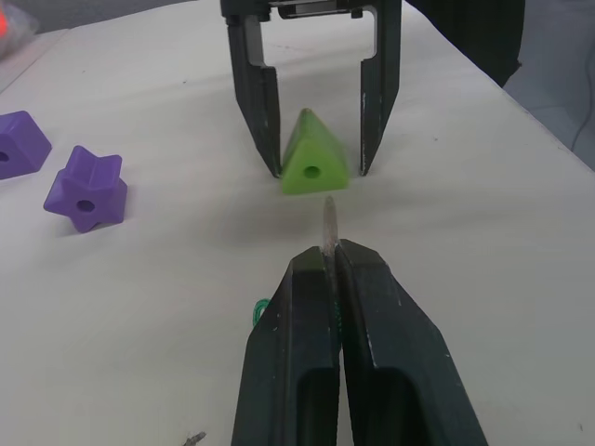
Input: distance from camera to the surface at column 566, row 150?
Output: 16.5 centimetres.
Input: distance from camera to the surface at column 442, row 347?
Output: 6.2 centimetres.
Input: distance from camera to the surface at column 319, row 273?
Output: 7.9 centimetres.
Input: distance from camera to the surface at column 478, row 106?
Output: 20.2 centimetres.
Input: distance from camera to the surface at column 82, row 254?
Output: 16.8 centimetres.
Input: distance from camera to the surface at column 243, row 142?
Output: 21.2 centimetres.
